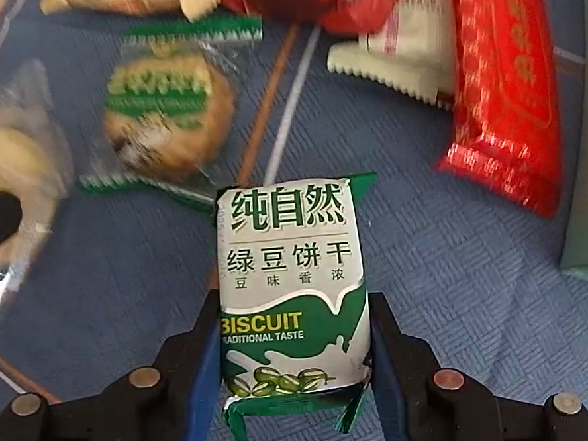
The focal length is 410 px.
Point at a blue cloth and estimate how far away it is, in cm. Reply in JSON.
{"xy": [483, 311], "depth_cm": 12.6}
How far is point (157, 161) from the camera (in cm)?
13.8
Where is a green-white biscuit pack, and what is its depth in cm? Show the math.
Location: (291, 298)
Edges: (219, 310), (368, 307)
Size in the image = √((368 − 219)² + (310 − 307)²) = 149 px
Real size ≈ 3.9 cm
Distance = focal length × real size ÷ size in the image = 410 × 3.9 ÷ 149 = 10.7 cm
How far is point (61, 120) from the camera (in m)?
0.17
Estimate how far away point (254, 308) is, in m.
0.10
